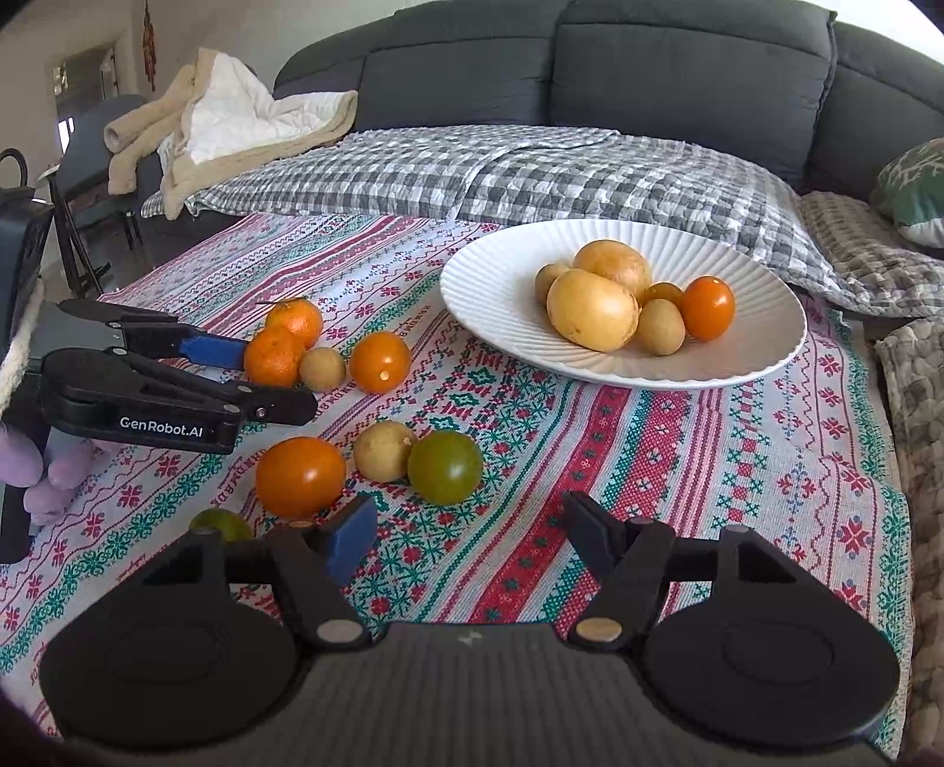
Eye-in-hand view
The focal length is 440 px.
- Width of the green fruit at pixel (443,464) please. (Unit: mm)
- About 29 mm.
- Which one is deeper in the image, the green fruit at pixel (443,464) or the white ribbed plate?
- The white ribbed plate.
